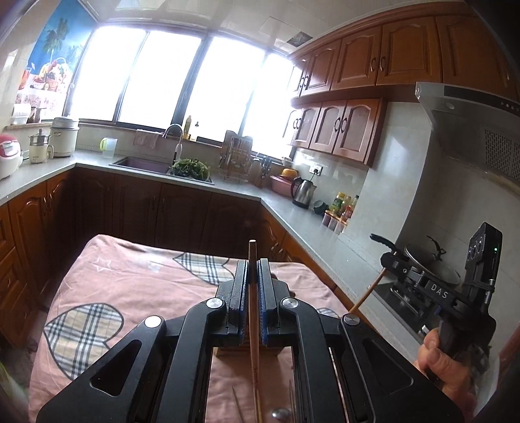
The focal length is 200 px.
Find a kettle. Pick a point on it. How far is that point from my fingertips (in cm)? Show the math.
Where the fingertips would meet: at (249, 265), depth ≈ 13.1 cm
Kettle: at (302, 197), depth ≈ 159.7 cm
Forward = object depth − fingertip depth = 159.7 − 13.1 = 146.6 cm
Right of the fingertips ≈ 42.5 cm
Down from the fingertips ≈ -16.4 cm
Distance = √(forward² + right² + down²) = √(146.6² + 42.5² + (-16.4)²) = 153.5 cm
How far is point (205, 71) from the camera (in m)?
1.645
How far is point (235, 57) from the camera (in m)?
1.655
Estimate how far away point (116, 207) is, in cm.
119.2
